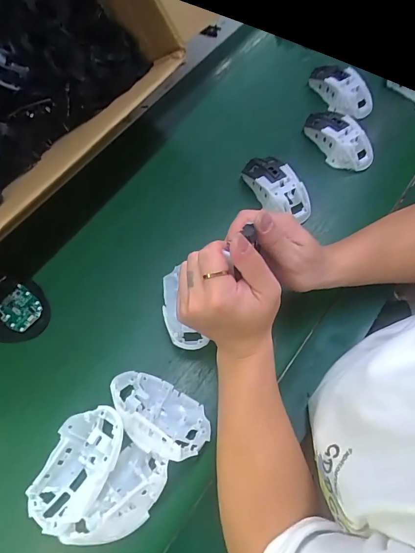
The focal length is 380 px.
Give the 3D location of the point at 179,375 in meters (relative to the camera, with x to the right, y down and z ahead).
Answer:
(-0.032, 0.115, 0.438)

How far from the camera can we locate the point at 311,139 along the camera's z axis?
0.566 m

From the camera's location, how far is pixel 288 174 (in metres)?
0.509

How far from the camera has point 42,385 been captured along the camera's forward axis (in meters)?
0.429

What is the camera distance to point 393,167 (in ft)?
1.826

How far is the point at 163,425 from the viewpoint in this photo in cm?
40.5

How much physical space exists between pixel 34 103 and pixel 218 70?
32.7cm

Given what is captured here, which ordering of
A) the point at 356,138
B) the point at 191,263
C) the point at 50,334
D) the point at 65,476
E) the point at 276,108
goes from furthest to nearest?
the point at 276,108 → the point at 356,138 → the point at 50,334 → the point at 65,476 → the point at 191,263

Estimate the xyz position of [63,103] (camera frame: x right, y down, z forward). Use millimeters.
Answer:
(-185, -223, 486)

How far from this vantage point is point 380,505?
233mm

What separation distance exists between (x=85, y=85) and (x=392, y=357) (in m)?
0.483

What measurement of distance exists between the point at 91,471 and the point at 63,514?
1.68 inches

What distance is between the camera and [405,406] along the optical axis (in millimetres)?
257

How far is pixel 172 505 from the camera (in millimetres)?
387

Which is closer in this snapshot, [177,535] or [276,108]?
[177,535]

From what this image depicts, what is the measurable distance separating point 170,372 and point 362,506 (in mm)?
244

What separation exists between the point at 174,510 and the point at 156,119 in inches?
20.80

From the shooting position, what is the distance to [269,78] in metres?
0.652

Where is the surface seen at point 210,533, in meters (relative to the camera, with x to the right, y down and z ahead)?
(0.003, 0.257, 0.378)

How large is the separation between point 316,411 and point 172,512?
18.0 cm

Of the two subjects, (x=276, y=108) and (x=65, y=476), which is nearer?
(x=65, y=476)

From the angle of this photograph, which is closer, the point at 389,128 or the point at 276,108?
the point at 389,128

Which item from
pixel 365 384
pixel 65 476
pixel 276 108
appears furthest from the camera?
pixel 276 108
